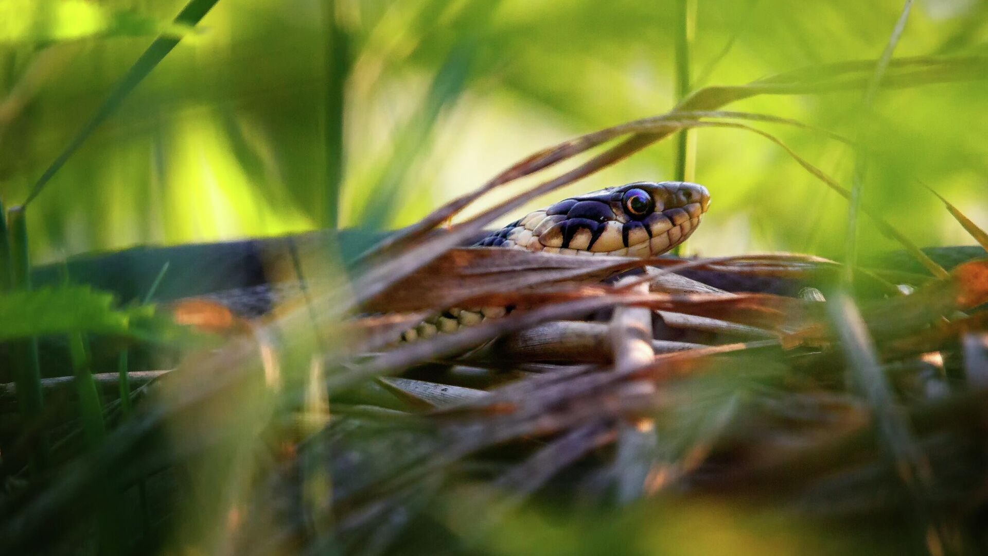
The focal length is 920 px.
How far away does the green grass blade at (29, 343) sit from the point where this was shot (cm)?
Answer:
~15.0 cm
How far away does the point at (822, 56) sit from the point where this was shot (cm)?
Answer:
~15.5 cm
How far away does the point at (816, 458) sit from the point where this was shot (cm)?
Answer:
~11.3 cm
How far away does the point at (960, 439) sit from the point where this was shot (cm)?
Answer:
~11.4 cm
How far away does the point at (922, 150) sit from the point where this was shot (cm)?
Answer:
~11.0 cm
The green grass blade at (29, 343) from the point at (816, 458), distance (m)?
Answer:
~0.122 m
